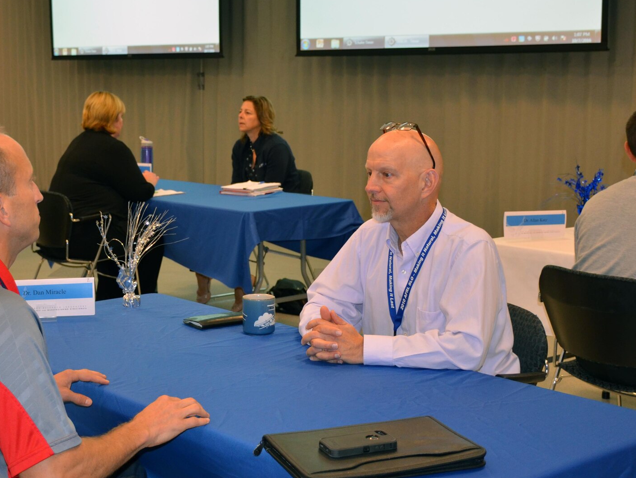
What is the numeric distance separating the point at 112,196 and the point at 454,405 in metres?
3.39

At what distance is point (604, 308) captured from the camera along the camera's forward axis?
258 centimetres

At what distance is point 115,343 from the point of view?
204 centimetres

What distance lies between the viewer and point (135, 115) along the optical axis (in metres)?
7.93

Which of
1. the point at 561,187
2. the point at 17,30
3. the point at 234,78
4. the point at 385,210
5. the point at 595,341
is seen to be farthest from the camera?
the point at 17,30

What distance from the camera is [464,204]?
19.1ft

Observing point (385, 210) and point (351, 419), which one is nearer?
point (351, 419)

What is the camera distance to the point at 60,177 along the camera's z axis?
4618 millimetres

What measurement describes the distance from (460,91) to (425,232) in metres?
3.75

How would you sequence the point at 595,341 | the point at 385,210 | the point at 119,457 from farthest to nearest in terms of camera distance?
the point at 595,341, the point at 385,210, the point at 119,457

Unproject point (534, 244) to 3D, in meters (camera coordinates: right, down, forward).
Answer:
(0.97, 0.02, 3.76)

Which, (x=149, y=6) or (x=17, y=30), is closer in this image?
(x=149, y=6)

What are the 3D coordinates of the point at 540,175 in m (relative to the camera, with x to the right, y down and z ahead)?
(1.43, -0.41, 5.35)

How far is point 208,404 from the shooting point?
161 cm

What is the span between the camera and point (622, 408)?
5.32 ft

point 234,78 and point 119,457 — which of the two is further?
point 234,78

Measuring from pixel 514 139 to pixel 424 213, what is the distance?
138 inches

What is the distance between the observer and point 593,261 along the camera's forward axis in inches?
110

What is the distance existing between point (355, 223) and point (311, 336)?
9.35 ft

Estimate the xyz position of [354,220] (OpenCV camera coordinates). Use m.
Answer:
(0.20, -0.11, 4.72)

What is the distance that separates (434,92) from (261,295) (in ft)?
13.1

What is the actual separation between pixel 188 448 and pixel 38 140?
809cm

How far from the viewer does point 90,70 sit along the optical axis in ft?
27.2
